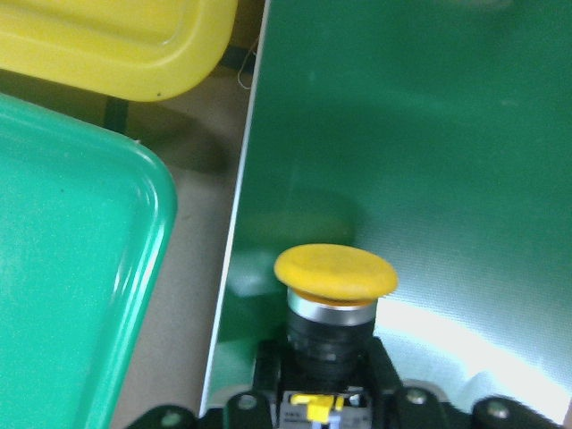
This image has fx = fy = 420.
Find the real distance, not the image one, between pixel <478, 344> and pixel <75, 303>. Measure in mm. 193 mm
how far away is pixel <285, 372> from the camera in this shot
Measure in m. 0.139 m
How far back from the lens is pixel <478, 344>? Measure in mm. 163 mm
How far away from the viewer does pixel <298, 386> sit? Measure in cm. 13.2 cm
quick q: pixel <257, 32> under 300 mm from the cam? yes
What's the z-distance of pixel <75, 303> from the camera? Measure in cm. 21.6 cm
